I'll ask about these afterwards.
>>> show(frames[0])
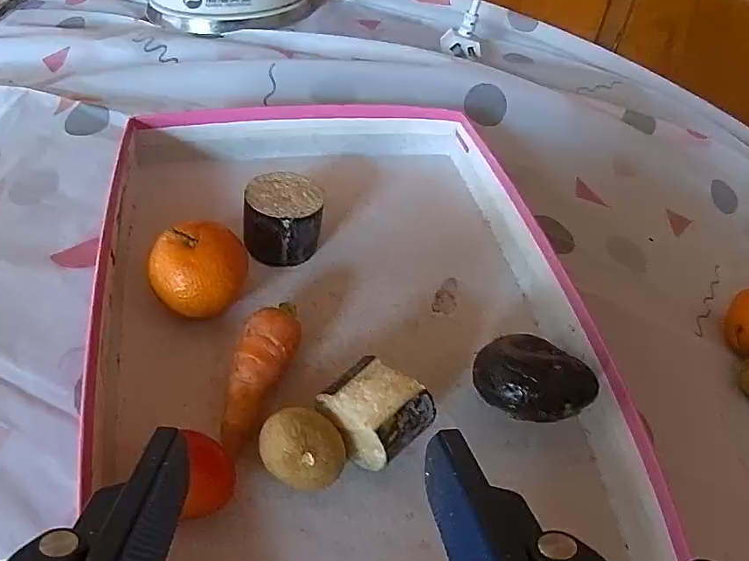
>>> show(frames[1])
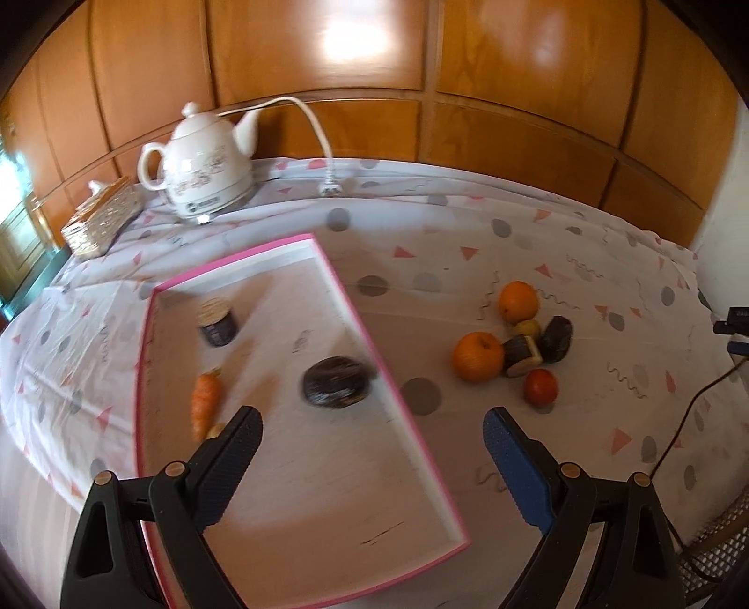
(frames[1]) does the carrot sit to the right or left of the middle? Left.
